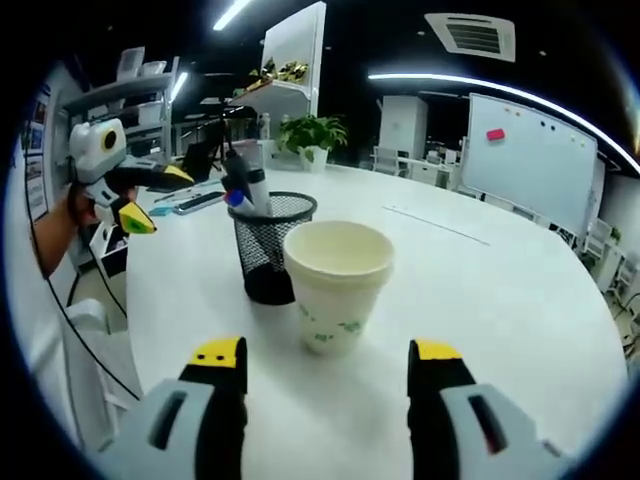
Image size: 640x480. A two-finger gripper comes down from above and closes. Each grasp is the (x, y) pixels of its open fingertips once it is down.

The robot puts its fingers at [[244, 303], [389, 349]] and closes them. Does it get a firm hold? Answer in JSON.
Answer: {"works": false, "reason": "slips"}

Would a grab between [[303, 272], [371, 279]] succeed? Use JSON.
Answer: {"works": false, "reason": "too_narrow"}

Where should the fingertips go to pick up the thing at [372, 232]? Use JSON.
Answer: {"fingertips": [[276, 269], [397, 280]]}

